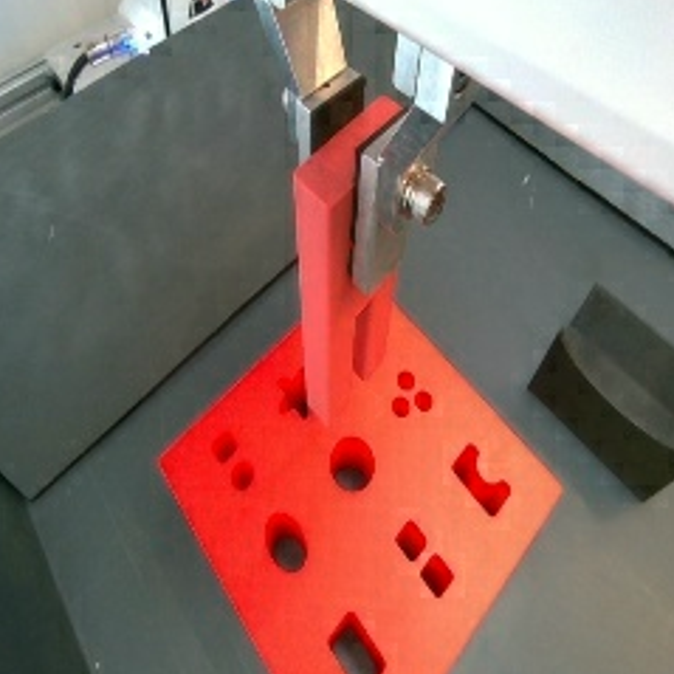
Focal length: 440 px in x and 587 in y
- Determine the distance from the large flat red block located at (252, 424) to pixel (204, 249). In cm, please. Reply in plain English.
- Just about 15.9cm.
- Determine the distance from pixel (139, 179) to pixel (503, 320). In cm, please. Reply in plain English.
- Just about 38.3cm.
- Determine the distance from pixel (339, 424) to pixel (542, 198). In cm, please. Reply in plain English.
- Just about 36.4cm.
